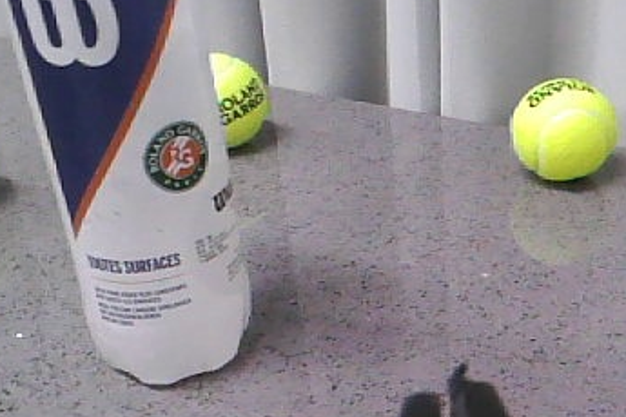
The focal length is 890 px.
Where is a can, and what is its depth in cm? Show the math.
Location: (117, 73)
Edge pixels: (44, 153), (216, 107)
Size in pixels = sqrt((216 - 44)**2 + (153 - 107)**2) = 178 px
Actual size ~ 6.7 cm
Depth = focal length * actual size / size in pixels = 890 * 6.7 / 178 = 33.5 cm
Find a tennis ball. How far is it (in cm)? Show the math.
Location: (563, 124)
Edge pixels: (510, 129), (616, 129)
Size in pixels = 616 - 510 = 106 px
Actual size ~ 6.7 cm
Depth = focal length * actual size / size in pixels = 890 * 6.7 / 106 = 56.3 cm
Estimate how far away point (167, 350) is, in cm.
39.8
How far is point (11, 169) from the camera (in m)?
0.620
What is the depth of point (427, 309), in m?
0.468
